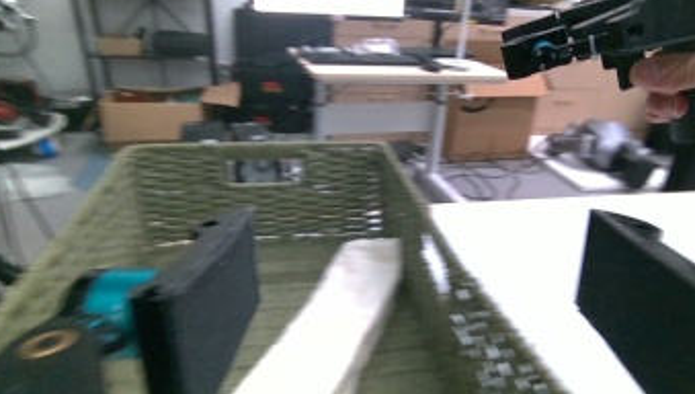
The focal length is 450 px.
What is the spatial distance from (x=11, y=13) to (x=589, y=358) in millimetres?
3012

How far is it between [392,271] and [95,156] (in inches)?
102.63

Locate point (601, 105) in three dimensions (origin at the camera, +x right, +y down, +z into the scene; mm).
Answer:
(1828, -656, 3101)

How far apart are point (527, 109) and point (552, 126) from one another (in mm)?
608

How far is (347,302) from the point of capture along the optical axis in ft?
1.26

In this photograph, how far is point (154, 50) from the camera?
2765mm

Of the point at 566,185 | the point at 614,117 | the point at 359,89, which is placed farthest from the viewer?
the point at 614,117

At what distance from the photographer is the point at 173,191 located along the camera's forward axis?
1.548 ft

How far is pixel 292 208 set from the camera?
502 millimetres

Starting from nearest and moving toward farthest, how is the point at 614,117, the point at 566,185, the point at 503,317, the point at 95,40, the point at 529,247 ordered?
the point at 503,317
the point at 529,247
the point at 566,185
the point at 95,40
the point at 614,117

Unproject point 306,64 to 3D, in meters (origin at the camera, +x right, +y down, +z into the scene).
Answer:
(-0.148, -0.484, 1.665)

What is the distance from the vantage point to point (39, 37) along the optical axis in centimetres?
287.4

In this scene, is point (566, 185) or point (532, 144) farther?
point (532, 144)

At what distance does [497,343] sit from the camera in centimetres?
23.4

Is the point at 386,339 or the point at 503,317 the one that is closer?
the point at 503,317

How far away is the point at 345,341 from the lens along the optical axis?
0.34m

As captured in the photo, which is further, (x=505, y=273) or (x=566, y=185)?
(x=566, y=185)

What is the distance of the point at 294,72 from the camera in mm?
2825

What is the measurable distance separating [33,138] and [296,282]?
2.55 meters

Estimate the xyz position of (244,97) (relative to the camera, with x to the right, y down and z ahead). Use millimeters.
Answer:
(-646, -629, 2898)

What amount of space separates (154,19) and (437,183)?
84.64 inches

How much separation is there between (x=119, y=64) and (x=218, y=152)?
3.10m

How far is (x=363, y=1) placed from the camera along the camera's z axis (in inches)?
69.18
